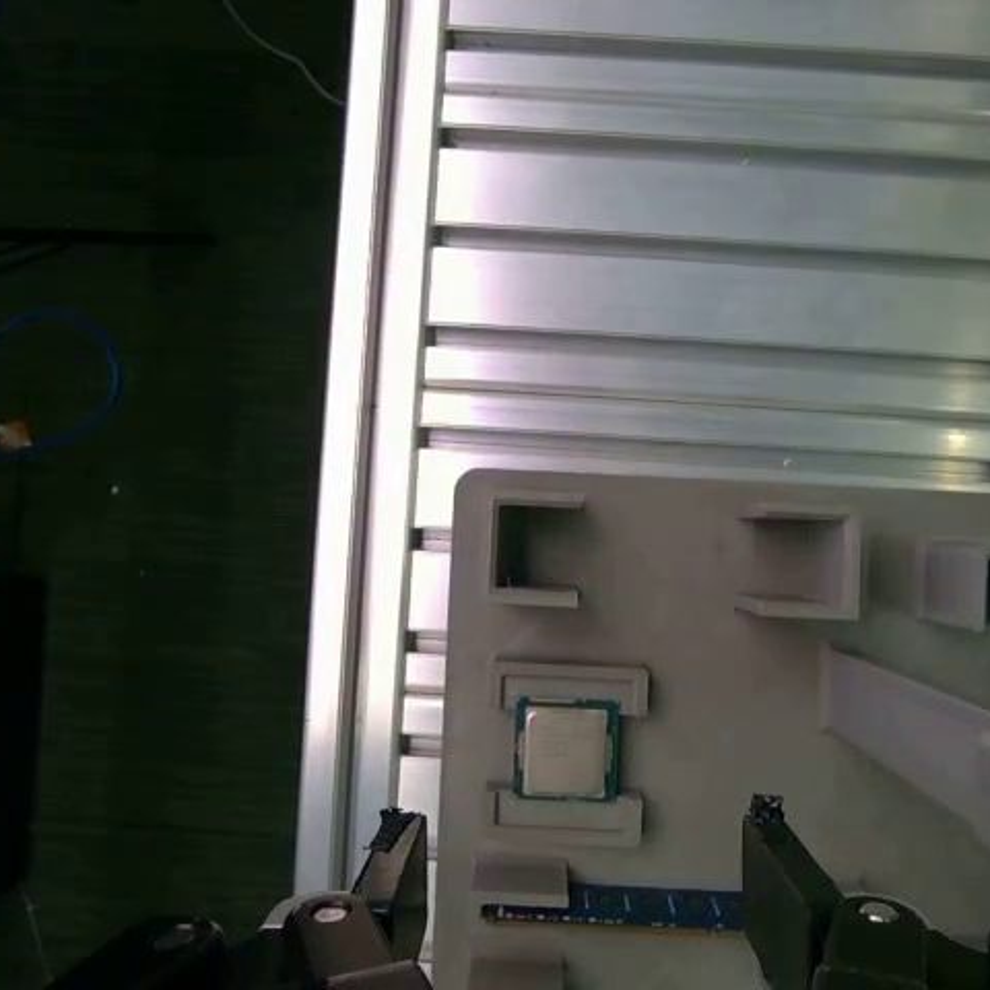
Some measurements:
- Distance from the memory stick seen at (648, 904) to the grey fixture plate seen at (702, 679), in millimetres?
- 84 mm
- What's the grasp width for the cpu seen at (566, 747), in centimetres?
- 3.8 cm
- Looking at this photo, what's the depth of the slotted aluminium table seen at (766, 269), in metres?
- 0.322 m
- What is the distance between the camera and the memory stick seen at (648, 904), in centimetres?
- 29.7 cm
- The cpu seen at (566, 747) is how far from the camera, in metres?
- 0.297 m
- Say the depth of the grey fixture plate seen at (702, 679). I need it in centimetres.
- 31.1 cm
